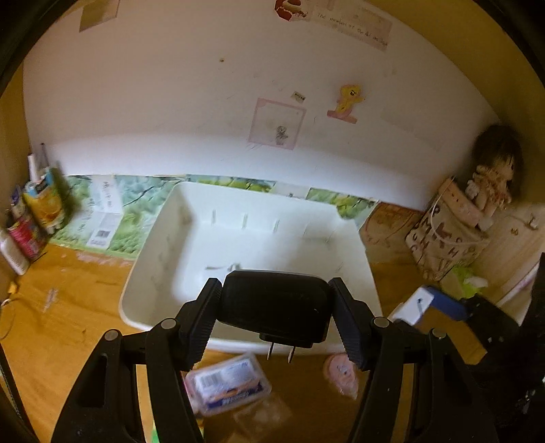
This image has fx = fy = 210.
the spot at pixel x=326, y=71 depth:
0.219 meters
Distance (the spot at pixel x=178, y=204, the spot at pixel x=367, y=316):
0.340 meters
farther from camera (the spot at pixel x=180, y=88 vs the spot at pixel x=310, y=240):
the spot at pixel x=310, y=240
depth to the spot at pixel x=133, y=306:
0.190 meters
